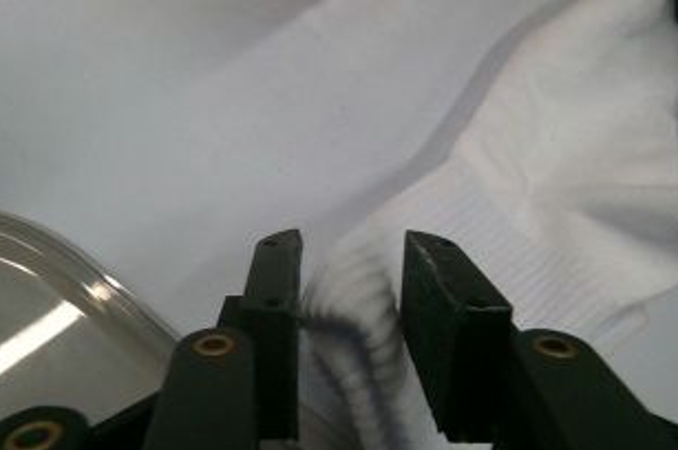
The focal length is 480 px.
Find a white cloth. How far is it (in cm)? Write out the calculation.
Location: (557, 193)
Endpoints: (428, 177), (627, 334)
Size in pixels = √((627 − 428)² + (334 − 177)²) = 253 px
Actual size ≈ 8.7 cm
Depth = focal length × actual size ÷ size in pixels = 480 × 8.7 ÷ 253 = 16.5 cm
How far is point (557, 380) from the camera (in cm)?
6.4
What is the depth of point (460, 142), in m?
0.168
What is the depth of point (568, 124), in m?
0.188
